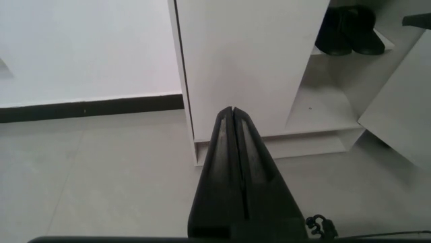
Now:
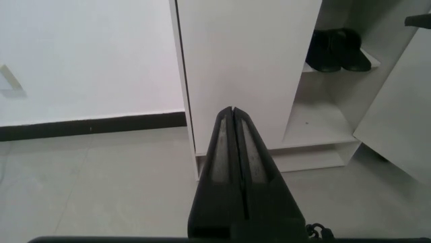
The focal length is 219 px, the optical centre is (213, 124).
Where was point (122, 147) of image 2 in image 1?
[118, 131]
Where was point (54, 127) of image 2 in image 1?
[47, 109]
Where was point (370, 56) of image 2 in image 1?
[384, 37]
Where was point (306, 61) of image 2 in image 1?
[316, 44]
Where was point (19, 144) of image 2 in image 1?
[11, 126]
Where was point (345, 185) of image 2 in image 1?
[346, 171]
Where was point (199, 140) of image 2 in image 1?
[198, 127]
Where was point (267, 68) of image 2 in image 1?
[272, 52]
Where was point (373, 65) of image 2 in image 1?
[387, 48]
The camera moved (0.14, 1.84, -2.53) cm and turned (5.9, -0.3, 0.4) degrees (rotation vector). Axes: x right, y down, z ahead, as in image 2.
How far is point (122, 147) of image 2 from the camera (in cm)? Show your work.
Same point in image 1: (118, 131)
Lens distortion: small
Corrected for the turn = (118, 131) rotated by (-5.9, 0.3, -0.4) degrees = (119, 154)
Shift in y = 154 - 147 = 7 px, too small to triangulate
Depth by eye ~ 67.8 cm
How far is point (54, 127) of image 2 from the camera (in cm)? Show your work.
Same point in image 1: (47, 109)
Lens distortion: small
Corrected for the turn = (47, 109) rotated by (-5.9, 0.3, -0.4) degrees = (49, 133)
Shift in y = 133 - 127 = 6 px, too small to triangulate
Depth by eye ~ 67.6 cm
